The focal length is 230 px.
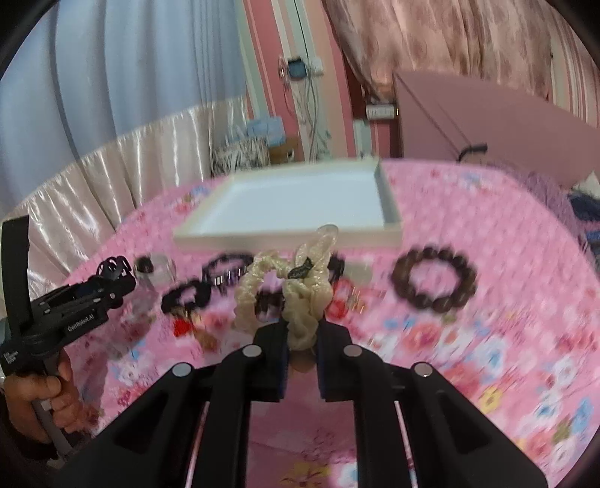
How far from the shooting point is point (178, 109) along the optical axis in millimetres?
601

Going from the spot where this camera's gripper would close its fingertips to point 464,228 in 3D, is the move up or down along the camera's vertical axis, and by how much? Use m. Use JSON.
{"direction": "up", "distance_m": 0.061}

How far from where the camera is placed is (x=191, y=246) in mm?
324

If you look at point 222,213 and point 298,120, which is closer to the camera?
point 222,213

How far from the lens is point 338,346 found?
0.080 m

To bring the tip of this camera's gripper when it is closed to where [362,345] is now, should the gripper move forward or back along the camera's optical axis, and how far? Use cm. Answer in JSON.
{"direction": "forward", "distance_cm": 4.5}

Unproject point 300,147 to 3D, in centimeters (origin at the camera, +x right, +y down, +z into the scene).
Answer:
(0.0, -53.6, 117.0)

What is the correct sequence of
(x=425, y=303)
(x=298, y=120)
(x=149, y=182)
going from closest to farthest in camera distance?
(x=425, y=303) → (x=149, y=182) → (x=298, y=120)

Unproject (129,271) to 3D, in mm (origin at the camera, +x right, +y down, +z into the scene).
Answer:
(-187, 27, 202)

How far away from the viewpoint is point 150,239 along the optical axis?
0.390 m

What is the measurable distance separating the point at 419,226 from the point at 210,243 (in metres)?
0.288

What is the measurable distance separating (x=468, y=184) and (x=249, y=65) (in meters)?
1.179

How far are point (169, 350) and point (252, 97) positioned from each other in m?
1.251

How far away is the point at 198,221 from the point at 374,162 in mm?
350

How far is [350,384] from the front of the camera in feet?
0.207

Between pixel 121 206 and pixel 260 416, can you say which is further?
pixel 121 206

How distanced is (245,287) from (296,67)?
117.7cm

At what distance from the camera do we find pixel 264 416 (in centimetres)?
13.8

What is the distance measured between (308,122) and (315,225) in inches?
38.35

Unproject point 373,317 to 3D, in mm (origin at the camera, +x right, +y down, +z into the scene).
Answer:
(66, 63, 194)

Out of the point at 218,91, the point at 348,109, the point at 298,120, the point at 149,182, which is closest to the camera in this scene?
the point at 149,182

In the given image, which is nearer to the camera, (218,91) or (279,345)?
(279,345)

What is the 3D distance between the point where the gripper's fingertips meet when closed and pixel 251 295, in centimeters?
3.1

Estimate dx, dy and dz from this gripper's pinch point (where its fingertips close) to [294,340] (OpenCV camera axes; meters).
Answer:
(-0.003, 0.006, -0.030)

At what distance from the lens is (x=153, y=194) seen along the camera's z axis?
0.634 metres

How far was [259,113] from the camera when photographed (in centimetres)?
109.6

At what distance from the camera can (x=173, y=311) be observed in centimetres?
22.4
